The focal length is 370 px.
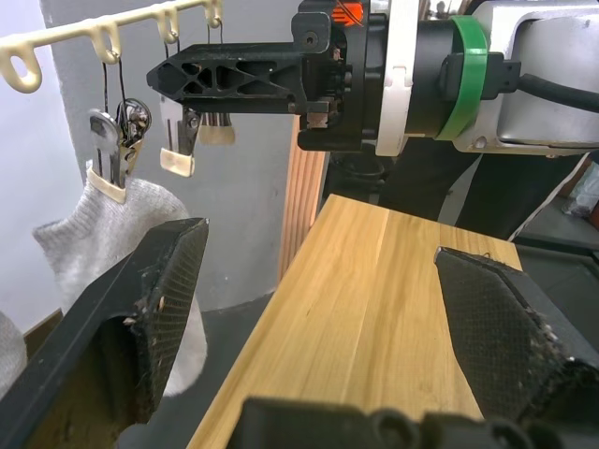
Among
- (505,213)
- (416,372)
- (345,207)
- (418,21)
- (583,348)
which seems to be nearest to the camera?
(583,348)

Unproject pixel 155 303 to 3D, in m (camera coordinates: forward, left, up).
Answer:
(0.065, 0.025, -0.014)

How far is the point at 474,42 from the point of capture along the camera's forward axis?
0.433 feet

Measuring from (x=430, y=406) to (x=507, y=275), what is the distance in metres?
0.284

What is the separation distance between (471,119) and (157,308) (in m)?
0.138

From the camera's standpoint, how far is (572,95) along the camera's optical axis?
0.129 metres

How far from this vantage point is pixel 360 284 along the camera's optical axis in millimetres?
433

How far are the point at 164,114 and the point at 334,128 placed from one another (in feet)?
0.245

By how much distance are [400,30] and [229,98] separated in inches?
2.76

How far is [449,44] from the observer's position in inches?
5.42

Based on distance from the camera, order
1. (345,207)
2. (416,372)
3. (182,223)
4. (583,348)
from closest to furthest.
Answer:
(583,348)
(182,223)
(416,372)
(345,207)

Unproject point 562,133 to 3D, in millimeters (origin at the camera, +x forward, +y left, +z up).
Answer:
(146, -107, 37)

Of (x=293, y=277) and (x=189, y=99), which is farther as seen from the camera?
(x=293, y=277)

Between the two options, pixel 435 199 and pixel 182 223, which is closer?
pixel 182 223

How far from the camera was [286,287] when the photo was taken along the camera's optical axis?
426 millimetres

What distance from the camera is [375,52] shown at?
140mm

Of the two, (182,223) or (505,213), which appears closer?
(182,223)

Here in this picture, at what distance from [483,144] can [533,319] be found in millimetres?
109

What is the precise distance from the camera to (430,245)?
50.1 centimetres

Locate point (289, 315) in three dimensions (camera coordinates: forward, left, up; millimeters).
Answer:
(393, 9, -97)

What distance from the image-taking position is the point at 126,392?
6.6 centimetres

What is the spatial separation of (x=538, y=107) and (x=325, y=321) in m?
0.292

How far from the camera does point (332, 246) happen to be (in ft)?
1.608
